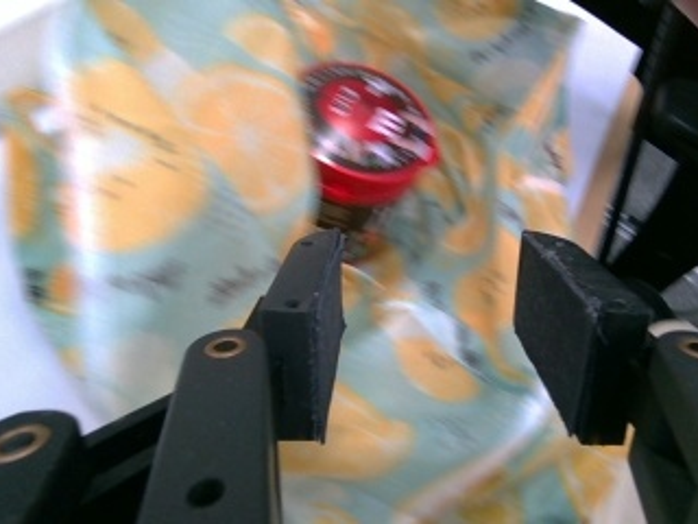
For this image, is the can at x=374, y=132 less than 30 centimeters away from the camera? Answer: Yep
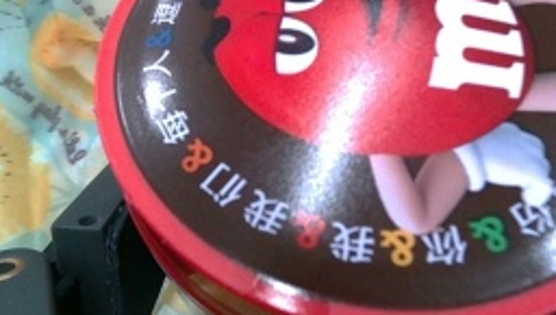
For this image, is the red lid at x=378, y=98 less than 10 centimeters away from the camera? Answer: Yep
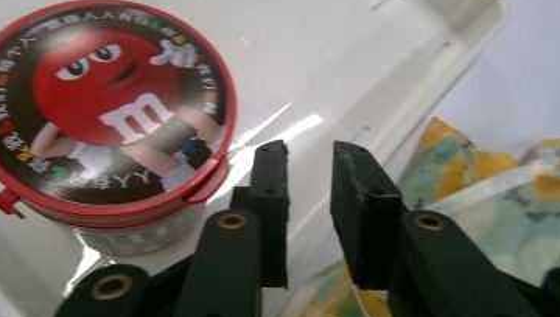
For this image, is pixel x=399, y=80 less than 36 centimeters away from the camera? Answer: Yep
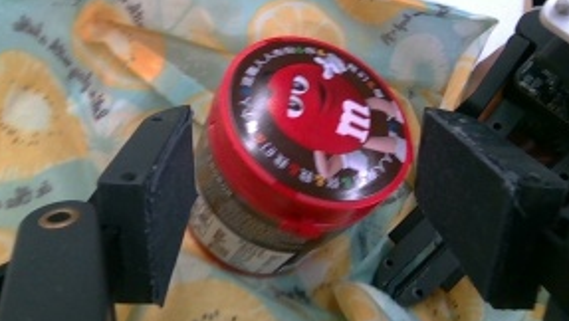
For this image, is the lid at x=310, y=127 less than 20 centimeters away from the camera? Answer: Yep
